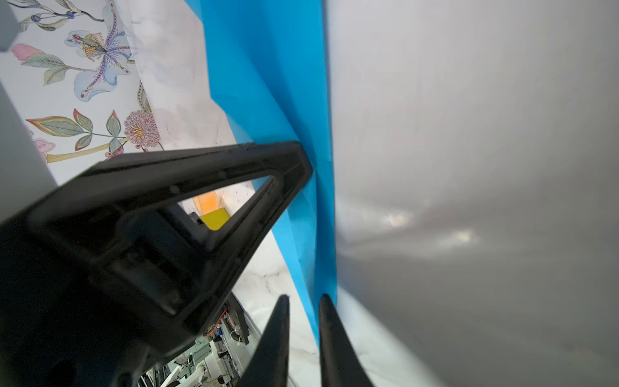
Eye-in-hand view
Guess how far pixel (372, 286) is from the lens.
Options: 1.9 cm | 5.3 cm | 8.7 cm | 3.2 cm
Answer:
8.7 cm
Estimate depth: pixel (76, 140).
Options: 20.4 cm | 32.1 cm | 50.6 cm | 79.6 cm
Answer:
50.6 cm
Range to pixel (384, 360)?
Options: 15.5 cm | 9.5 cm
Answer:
9.5 cm
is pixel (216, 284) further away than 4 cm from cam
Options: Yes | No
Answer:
Yes
